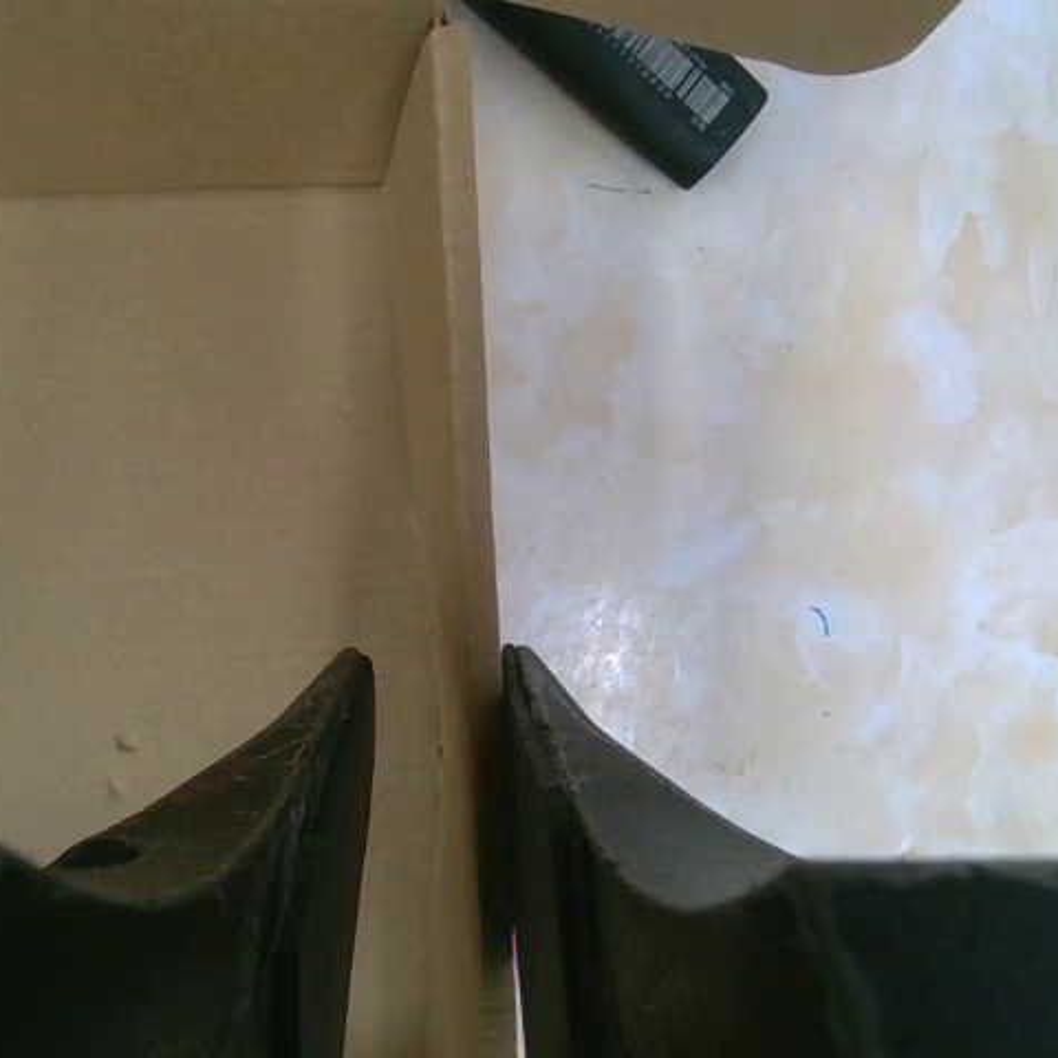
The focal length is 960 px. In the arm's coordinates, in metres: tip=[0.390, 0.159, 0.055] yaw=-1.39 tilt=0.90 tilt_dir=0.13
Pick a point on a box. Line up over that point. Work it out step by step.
Box: pixel (9, 369)
Going straight down, the gripper lands at: (436, 666)
Gap right in the image ≈ -0.077 m
Gap up in the image ≈ 0.052 m
Image right, in the arm's axes = (cos(yaw), sin(yaw)) = (cos(-1.39), sin(-1.39)) = (0.180, -0.984)
Image up, in the arm's axes = (-sin(yaw), cos(yaw)) = (0.984, 0.180)
Move = gap right × image right + gap up × image up = -0.077 × (0.180, -0.984) + 0.052 × (0.984, 0.180) = (0.037, 0.085) m
Goal = tip + move = (0.390, 0.159) + (0.037, 0.085) = (0.427, 0.244) m
Distance to move = √(0.037² + 0.085²) = 0.093 m
Lined up already (within 0.02 m)? 0.093 ≥ 0.02, so no
